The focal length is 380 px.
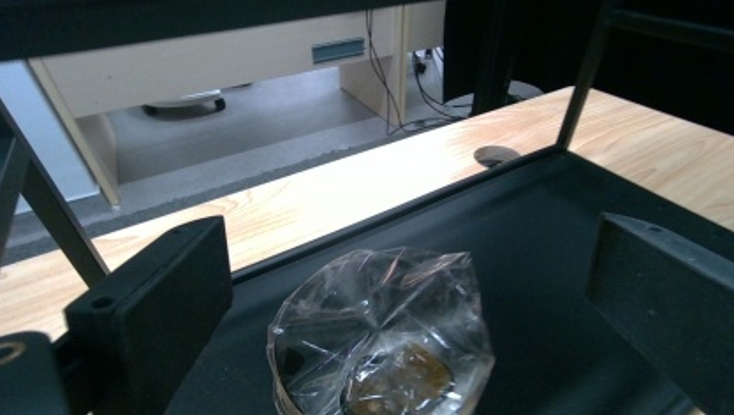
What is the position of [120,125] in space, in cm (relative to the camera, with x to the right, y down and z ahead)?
(-124.7, -41.4, 192.4)

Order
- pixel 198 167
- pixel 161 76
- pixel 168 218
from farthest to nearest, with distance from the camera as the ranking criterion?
pixel 198 167
pixel 161 76
pixel 168 218

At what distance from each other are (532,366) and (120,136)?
2.109 meters

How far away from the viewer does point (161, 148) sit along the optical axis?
1.736 meters

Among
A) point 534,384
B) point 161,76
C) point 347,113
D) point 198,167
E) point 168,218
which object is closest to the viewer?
point 534,384

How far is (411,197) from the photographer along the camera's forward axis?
35.1 cm

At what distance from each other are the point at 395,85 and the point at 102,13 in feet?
5.581

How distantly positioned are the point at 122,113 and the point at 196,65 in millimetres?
1036

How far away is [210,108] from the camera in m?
2.083

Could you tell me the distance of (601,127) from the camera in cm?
43.8

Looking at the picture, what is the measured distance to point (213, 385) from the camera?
0.213m

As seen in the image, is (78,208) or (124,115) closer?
(78,208)

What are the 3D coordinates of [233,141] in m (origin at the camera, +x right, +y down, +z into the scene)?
(-0.623, -0.307, 1.781)

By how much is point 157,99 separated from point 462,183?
4.310 feet

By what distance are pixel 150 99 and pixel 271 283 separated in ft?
4.280

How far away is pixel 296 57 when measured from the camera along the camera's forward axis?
1465mm

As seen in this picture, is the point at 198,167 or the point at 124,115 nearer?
the point at 198,167

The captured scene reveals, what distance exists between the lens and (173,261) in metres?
0.072

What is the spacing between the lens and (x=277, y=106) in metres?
2.088

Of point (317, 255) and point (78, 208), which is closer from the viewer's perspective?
point (317, 255)

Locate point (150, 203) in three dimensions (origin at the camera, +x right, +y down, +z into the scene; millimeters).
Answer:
(-801, -16, 1410)

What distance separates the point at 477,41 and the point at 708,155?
1.142 meters

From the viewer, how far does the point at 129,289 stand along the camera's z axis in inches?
2.50
